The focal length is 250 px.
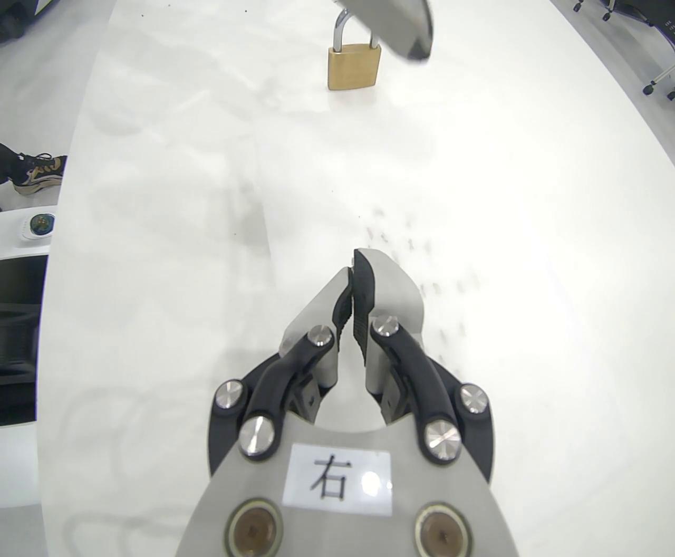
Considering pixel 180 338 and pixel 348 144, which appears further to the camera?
pixel 348 144

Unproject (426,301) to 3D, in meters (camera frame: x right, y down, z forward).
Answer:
(0.056, 0.025, 0.169)

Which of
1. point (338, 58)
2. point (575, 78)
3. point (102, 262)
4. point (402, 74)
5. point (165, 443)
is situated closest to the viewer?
point (165, 443)

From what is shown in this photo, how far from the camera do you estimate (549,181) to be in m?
0.214

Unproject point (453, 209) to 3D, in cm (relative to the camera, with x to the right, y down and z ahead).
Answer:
(8.5, -4.2, 19.5)

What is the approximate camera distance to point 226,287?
0.536 feet

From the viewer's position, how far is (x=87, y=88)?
21.6 centimetres

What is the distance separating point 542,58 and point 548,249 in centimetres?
25.4

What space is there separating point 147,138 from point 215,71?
92 millimetres

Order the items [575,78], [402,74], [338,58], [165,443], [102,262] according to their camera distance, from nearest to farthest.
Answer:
[165,443], [102,262], [338,58], [402,74], [575,78]

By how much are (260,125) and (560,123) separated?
11.37 inches

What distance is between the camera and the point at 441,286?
0.569ft

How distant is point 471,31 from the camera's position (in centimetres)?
27.7

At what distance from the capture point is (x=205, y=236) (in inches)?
6.86

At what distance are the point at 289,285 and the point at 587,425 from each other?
0.707 ft

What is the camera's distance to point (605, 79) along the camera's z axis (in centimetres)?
27.8

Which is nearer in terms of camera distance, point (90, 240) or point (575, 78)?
point (90, 240)

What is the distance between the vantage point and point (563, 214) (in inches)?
8.02

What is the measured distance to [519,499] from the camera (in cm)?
13.5

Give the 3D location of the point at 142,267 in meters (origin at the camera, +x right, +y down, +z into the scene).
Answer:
(-0.139, 0.003, 0.165)

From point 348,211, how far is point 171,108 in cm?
18.7

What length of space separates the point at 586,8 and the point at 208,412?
384.9 centimetres
